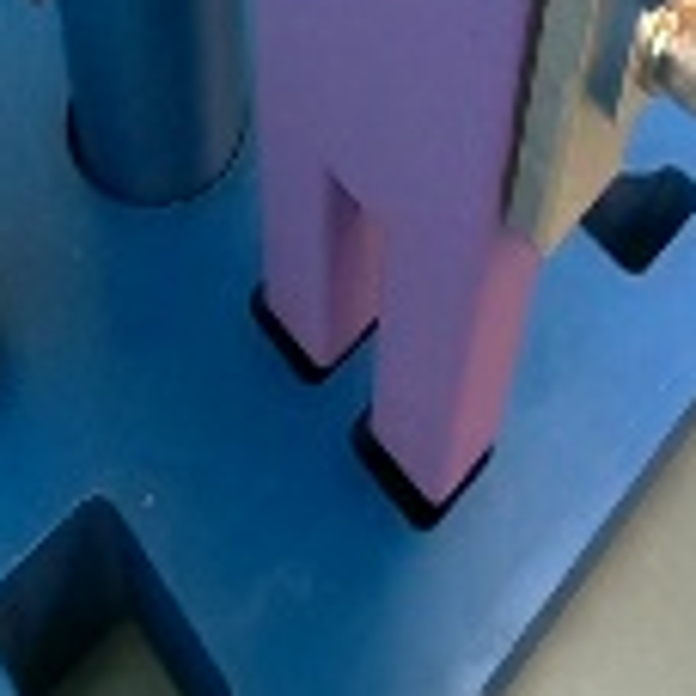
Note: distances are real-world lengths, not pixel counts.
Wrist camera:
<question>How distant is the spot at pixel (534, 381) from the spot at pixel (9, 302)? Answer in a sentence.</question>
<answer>My estimate is 114 mm.</answer>
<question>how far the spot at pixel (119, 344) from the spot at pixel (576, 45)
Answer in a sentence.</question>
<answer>I'd say 124 mm.</answer>
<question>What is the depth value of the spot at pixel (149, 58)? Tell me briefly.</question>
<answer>191 mm from the camera.</answer>
